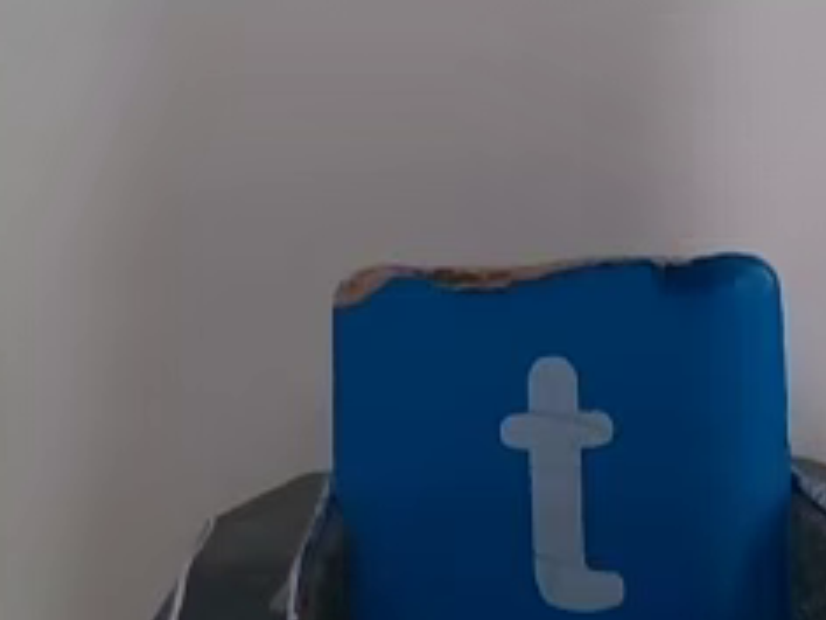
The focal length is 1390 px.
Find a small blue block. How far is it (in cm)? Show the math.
Location: (561, 443)
Endpoints: (337, 488), (789, 482)
Size in pixels = sqrt((789 - 337)**2 + (488 - 482)**2) = 452 px
True size ~ 3.0 cm
Distance from the camera = focal length * true size / size in pixels = 1390 * 3.0 / 452 = 9.2 cm
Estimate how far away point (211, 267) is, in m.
0.118
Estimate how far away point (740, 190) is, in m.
0.114
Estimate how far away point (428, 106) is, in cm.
11.8
